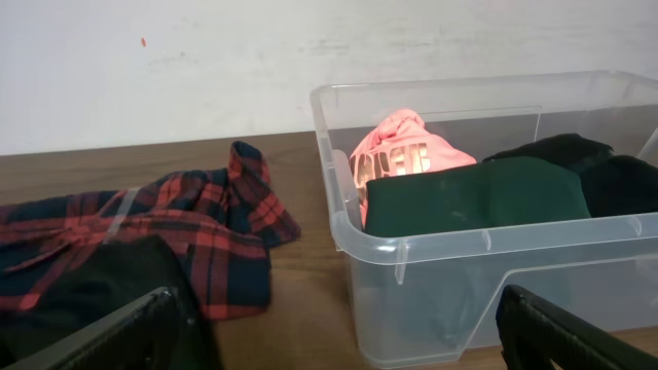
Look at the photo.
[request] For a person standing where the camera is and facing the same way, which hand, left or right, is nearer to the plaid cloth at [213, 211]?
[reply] left
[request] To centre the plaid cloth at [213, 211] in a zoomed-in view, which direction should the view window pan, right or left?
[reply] left
